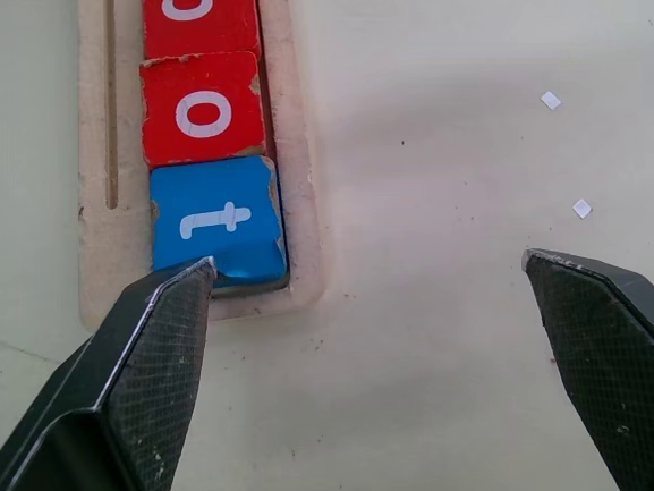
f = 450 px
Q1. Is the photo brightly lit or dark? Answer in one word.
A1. Bright

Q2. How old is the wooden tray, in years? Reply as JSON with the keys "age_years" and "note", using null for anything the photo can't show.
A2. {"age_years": null, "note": "The tray's age can't be told from the photo."}

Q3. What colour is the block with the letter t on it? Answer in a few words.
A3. Blue, with a white letter

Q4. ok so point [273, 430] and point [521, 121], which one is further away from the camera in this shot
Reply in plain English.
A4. Checking point [273, 430] against point [521, 121], the farther from the camera turns out to be point [521, 121].

